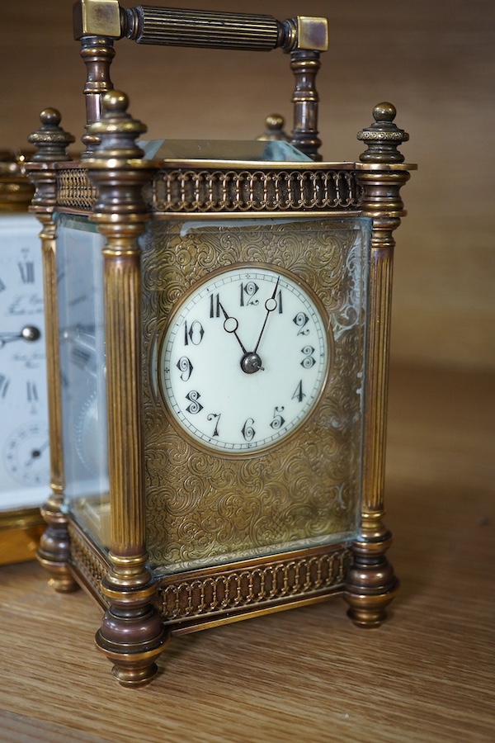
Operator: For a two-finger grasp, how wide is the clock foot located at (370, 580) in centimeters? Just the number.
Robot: 1.4
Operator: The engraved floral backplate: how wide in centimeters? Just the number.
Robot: 5.7
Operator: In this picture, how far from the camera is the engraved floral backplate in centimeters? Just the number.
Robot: 37.3
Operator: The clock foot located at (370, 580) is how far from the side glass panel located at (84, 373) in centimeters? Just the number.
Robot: 9.5
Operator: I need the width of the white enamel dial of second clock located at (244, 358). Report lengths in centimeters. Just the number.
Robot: 4.9
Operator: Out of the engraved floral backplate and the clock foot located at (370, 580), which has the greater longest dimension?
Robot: engraved floral backplate
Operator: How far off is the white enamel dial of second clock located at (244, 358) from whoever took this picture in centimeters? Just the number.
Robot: 35.9
